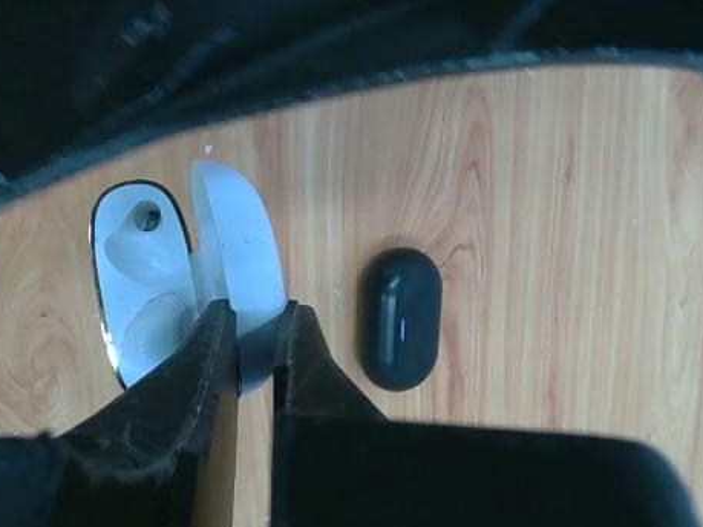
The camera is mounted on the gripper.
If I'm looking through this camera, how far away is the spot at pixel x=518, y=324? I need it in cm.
37.1 centimeters
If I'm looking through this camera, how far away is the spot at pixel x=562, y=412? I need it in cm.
40.6 centimeters
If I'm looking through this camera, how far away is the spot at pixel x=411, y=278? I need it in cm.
29.7 centimeters
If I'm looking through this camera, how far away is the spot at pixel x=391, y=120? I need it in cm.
30.1 centimeters
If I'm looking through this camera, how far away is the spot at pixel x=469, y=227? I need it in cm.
33.8 centimeters
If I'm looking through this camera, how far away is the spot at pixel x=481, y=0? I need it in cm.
7.7 centimeters
